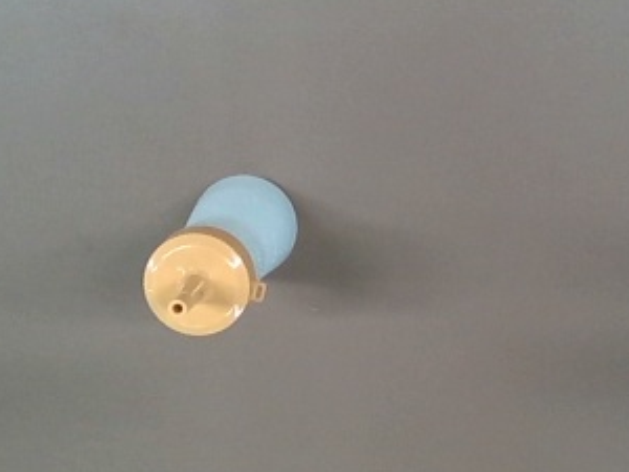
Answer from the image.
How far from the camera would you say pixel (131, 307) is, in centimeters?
Roughly 58.9 cm from the viewpoint.
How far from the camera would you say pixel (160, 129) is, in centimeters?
Roughly 56.0 cm from the viewpoint.
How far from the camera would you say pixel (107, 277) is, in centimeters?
Roughly 58.7 cm from the viewpoint.
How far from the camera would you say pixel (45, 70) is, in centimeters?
Roughly 56.1 cm from the viewpoint.
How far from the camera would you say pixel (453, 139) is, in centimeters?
Roughly 53.8 cm from the viewpoint.
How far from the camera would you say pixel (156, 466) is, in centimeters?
Roughly 61.3 cm from the viewpoint.
